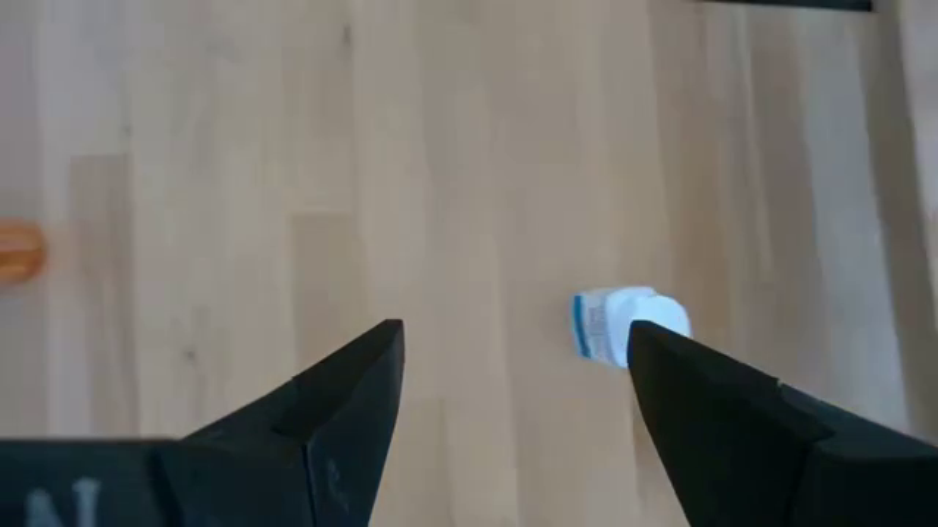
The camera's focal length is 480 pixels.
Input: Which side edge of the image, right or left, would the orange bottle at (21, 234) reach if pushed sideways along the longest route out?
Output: right
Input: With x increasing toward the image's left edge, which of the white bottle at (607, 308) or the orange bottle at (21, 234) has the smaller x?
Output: the white bottle
